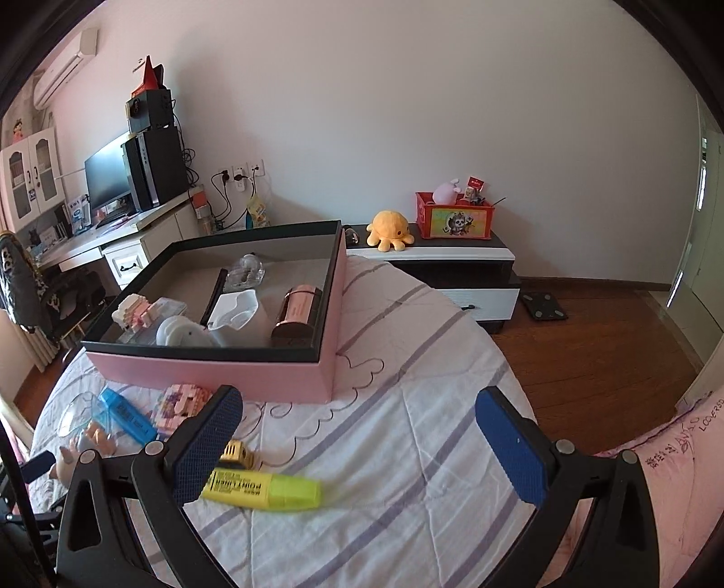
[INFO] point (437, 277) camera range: 111.4 centimeters
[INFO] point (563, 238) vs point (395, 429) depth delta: 113.2 centimeters
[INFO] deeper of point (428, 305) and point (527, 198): point (527, 198)
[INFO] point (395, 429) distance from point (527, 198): 152.1 centimeters
